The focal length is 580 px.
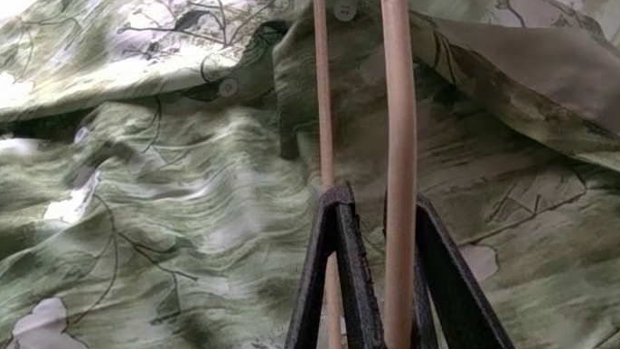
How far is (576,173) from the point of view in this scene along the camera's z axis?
27.7 cm

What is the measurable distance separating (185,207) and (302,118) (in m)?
0.09

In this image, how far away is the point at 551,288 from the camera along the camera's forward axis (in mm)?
251

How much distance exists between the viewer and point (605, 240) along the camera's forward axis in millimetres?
255

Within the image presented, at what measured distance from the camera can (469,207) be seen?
28.5cm

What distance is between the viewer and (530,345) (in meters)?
0.24

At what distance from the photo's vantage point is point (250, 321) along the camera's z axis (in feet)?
0.92

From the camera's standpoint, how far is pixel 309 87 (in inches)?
13.63

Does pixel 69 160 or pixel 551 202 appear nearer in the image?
pixel 551 202

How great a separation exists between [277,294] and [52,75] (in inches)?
10.22

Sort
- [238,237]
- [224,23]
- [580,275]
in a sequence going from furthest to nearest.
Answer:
[224,23]
[238,237]
[580,275]

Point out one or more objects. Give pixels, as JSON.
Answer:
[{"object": "rod", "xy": [399, 76]}]

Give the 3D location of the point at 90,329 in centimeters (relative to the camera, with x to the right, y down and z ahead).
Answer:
(-11.1, 7.9, 29.4)

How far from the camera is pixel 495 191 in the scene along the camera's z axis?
28.6 centimetres

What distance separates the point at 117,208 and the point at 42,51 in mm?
190

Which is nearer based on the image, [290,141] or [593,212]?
[593,212]

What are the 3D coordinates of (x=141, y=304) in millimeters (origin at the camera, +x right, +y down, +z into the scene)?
(-87, 68, 301)

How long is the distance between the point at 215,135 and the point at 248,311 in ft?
0.39
